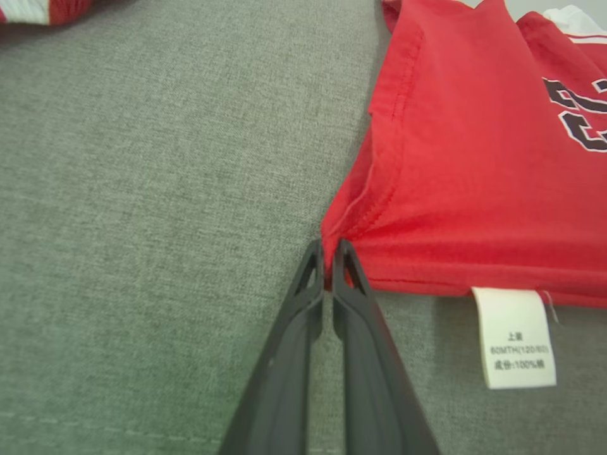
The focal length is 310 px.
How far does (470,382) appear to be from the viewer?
0.355ft

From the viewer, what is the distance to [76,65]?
0.437ft

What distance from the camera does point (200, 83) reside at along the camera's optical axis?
0.14 meters

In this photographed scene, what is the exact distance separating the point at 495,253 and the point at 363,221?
0.188 ft

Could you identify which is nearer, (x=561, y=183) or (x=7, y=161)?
(x=7, y=161)

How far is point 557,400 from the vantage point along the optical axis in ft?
0.36

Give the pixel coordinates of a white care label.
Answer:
(513,339)

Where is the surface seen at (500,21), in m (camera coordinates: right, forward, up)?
(0.150, 0.217, 0.158)

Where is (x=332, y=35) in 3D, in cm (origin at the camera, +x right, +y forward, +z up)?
(1.7, 18.6, 11.9)

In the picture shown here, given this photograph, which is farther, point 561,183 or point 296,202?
point 561,183

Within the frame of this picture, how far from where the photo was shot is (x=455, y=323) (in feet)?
0.38

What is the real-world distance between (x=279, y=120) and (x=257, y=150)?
20mm

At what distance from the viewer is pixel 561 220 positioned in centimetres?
13.9

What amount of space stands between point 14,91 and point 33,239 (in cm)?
6.8

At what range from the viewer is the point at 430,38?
19.5cm

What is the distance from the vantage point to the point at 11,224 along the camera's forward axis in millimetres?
103

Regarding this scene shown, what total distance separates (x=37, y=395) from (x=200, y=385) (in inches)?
1.75

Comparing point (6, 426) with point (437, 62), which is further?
point (437, 62)
